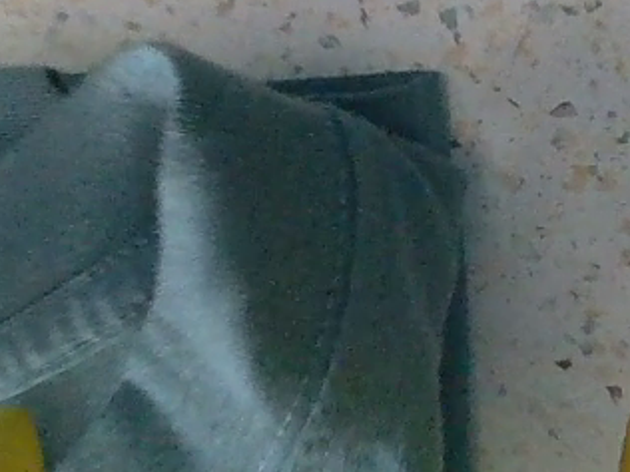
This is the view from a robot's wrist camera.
Operator: What's the camera depth reading for the point at (x=435, y=106)? Tell me briefly.
Robot: I'd say 12.3 centimetres.
Operator: what is the distance from camera to the point at (x=511, y=307) minus the distance to the point at (x=280, y=154)
Tell me briefly.
Robot: The point at (x=511, y=307) is 2.9 centimetres farther back.
Operator: Is the point at (x=429, y=212) more than 7 centimetres from where the picture was taken?
Robot: Yes.
Operator: which one is more distant the point at (x=341, y=198) or the point at (x=567, y=385)
Tell me briefly.
Robot: I'd go with the point at (x=567, y=385).
Operator: distance from camera to the point at (x=461, y=321)? Tell me briefly.
Robot: The depth is 12.9 centimetres.
Operator: How far is the point at (x=567, y=385) from the point at (x=435, y=106)? Tell me briefly.
Robot: Close to 4.9 centimetres.
